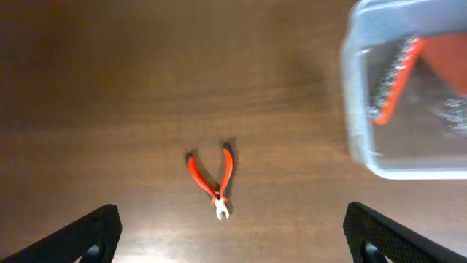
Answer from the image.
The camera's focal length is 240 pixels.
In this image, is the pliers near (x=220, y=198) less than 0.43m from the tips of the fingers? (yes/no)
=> yes
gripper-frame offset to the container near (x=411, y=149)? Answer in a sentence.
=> The gripper should go 0.233m to the right, 0.084m down and 0.197m forward.
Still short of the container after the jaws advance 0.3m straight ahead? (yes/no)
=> no
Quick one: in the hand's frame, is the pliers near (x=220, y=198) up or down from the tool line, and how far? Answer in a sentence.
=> The up/down offset of the pliers near (x=220, y=198) from the tool axis, in the tool frame, is 0.166m down.
